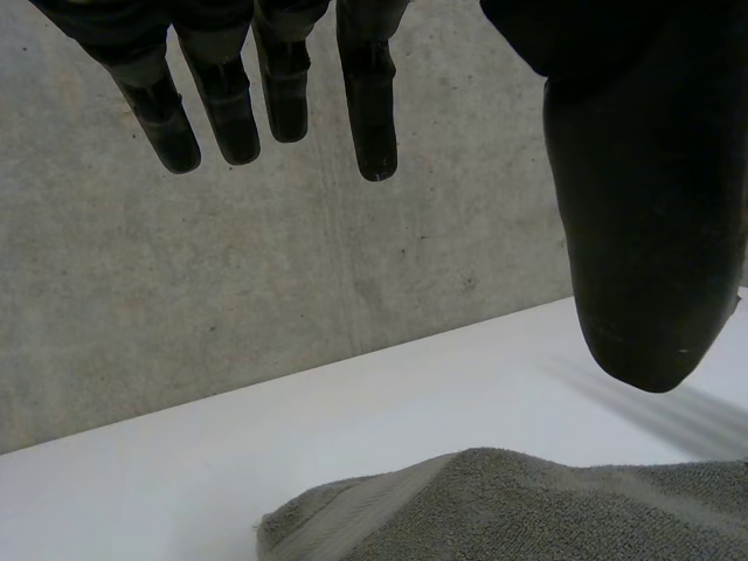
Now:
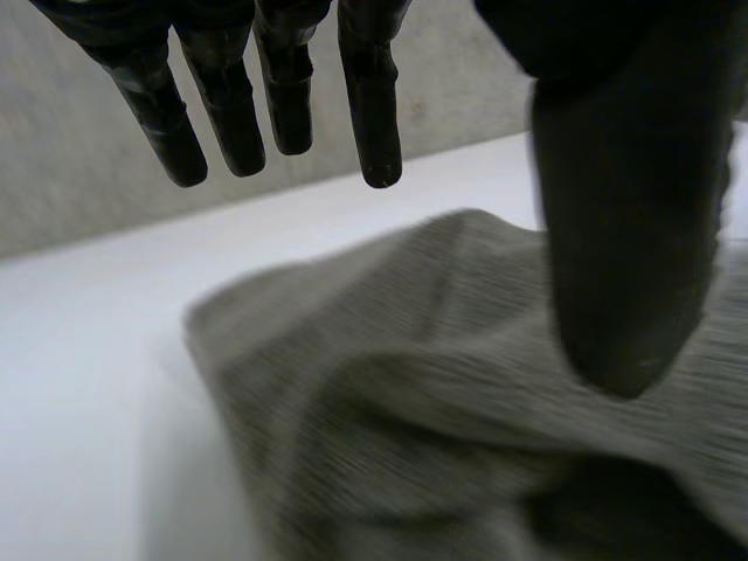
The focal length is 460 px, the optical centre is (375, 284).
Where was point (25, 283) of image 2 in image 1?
[123, 451]
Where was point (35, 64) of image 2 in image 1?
[157, 270]
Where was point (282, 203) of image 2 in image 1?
[343, 375]
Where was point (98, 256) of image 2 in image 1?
[184, 425]
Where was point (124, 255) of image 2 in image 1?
[205, 425]
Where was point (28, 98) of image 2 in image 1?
[148, 295]
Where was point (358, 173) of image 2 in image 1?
[413, 341]
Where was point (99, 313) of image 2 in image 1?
[182, 492]
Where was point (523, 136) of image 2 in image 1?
[569, 301]
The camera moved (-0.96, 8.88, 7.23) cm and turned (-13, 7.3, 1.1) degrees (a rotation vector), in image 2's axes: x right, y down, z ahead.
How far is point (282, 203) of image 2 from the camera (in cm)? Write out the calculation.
Match in image 1: (343, 375)
Lens distortion: small
Corrected for the turn = (343, 375) rotated by (13, -7.3, -1.1) degrees = (285, 271)
Parallax in y = 271 - 203 = 68 px
Pixels from centre = 271 - 284 = -13 px
Depth = (focal length × move down - pixels from centre × move ahead) / parallax = (460 × 8.88 - (-13) × 7.23) / 68 = (4084.8 - (-93.99)) / 68 = 4178.79 / 68 = 61.5 cm
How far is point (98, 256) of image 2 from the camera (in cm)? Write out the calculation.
Match in image 1: (184, 425)
Lens distortion: small
Corrected for the turn = (184, 425) rotated by (13, -7.3, -1.1) degrees = (123, 326)
Parallax in y = 326 - 256 = 70 px
Pixels from centre = 326 - 284 = 42 px
Depth = (focal length × move down - pixels from centre × move ahead) / parallax = (460 × 8.88 - 42 × 7.23) / 70 = (4084.8 - 303.66) / 70 = 3781.14 / 70 = 54.0 cm
